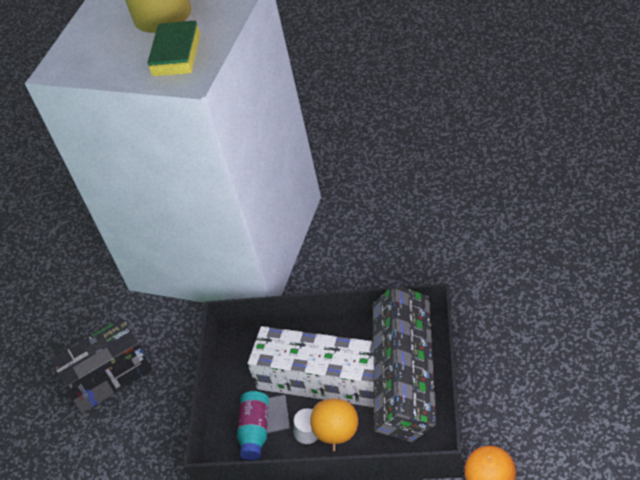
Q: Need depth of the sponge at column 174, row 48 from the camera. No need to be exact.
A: Depth: 1.3 meters.
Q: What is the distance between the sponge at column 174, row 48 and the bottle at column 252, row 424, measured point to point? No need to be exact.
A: Around 0.6 meters.
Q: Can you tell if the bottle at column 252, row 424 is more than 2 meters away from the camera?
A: No.
